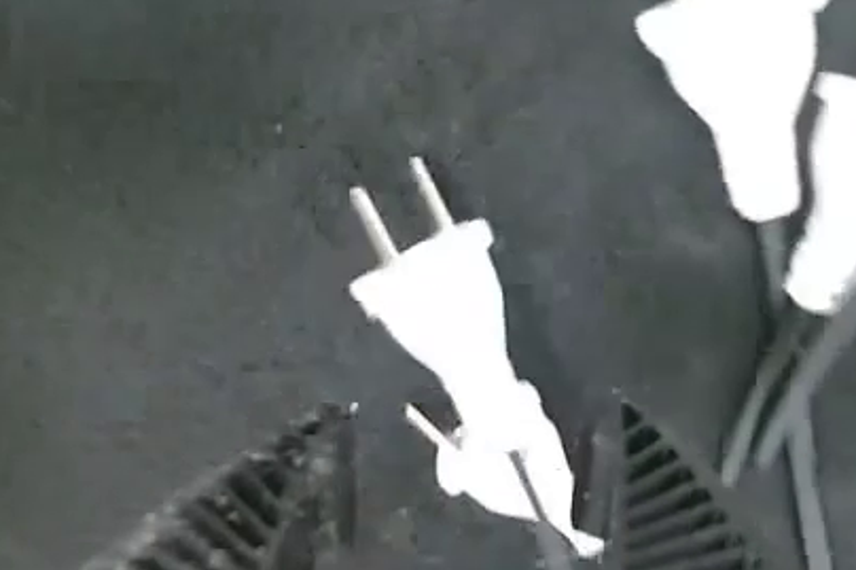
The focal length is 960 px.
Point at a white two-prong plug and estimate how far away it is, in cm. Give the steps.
Location: (736, 41)
Edge pixels: (679, 90), (819, 12)
Size in the image = sqrt((819 - 679)^2 + (90 - 12)^2) = 160 px
True size ≈ 2.4 cm
Depth = focal length * true size / size in the image = 960 * 2.4 / 160 = 14.4 cm
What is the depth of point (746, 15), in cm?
14.3
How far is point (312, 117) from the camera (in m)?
0.162
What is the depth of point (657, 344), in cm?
18.0
